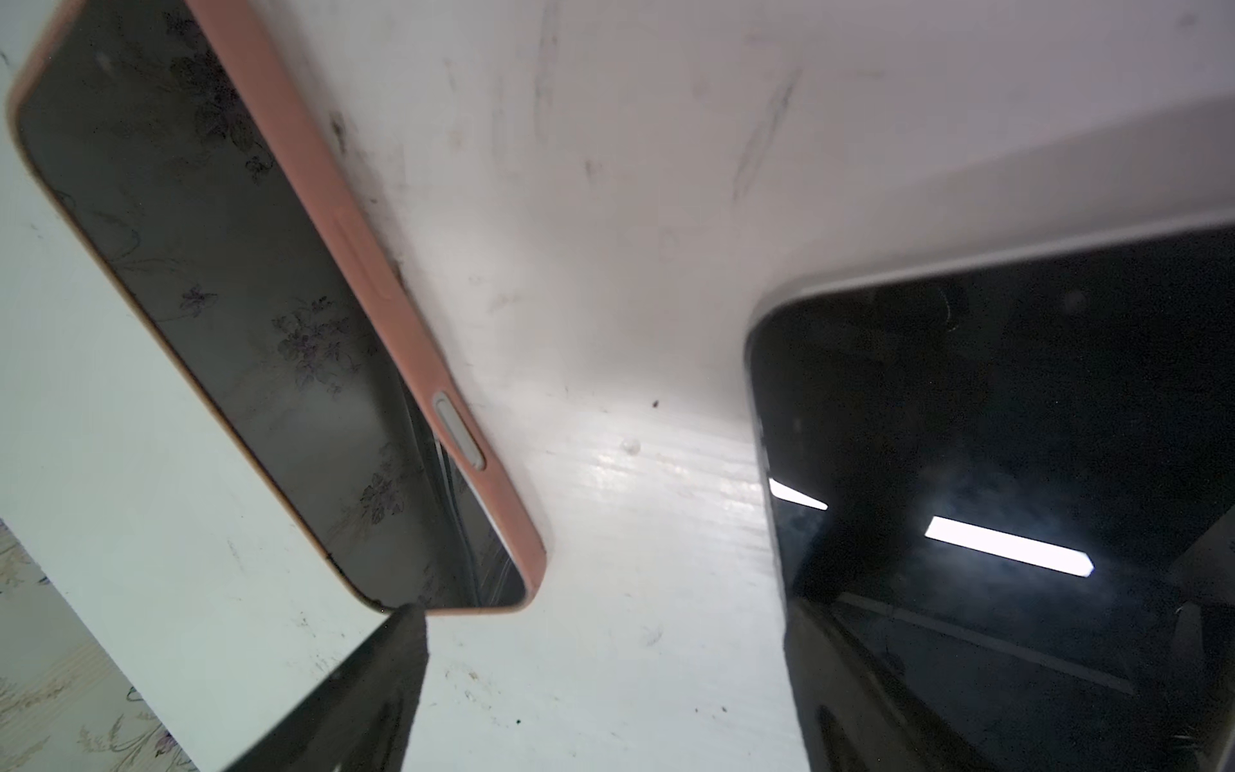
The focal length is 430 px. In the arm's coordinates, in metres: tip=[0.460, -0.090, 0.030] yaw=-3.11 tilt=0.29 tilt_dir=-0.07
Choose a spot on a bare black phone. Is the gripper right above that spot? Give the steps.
Bare black phone: pixel (1002, 435)
Where the gripper would land: (632, 554)
Error right in the image ~ 0.061 m
Error up in the image ~ 0.050 m
Image right, in the arm's axes = (cos(yaw), sin(yaw)) = (cos(-3.11), sin(-3.11)) = (-1.000, -0.032)
Image up, in the arm's axes = (-sin(yaw), cos(yaw)) = (0.032, -1.000)
Move = error right * image right + error up * image up = 0.061 * (-1.000, -0.032) + 0.050 * (0.032, -1.000) = (-0.059, -0.052) m
New position = tip + move = (0.460, -0.090) + (-0.059, -0.052) = (0.401, -0.142) m
Length of the move = sqrt((-0.059)**2 + (-0.052)**2) = 0.079 m
Lined up (within 0.02 m)? 0.079 >= 0.02, so no
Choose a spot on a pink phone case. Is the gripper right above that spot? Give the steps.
Pink phone case: pixel (267, 301)
Where the gripper would land: (632, 554)
Error right in the image ~ -0.081 m
Error up in the image ~ 0.061 m
Image right, in the arm's axes = (cos(yaw), sin(yaw)) = (cos(-3.11), sin(-3.11)) = (-1.000, -0.032)
Image up, in the arm's axes = (-sin(yaw), cos(yaw)) = (0.032, -1.000)
Move = error right * image right + error up * image up = -0.081 * (-1.000, -0.032) + 0.061 * (0.032, -1.000) = (0.083, -0.058) m
New position = tip + move = (0.460, -0.090) + (0.083, -0.058) = (0.543, -0.148) m
Length of the move = sqrt(0.083**2 + (-0.058)**2) = 0.101 m
Lined up (within 0.02 m)? 0.101 >= 0.02, so no
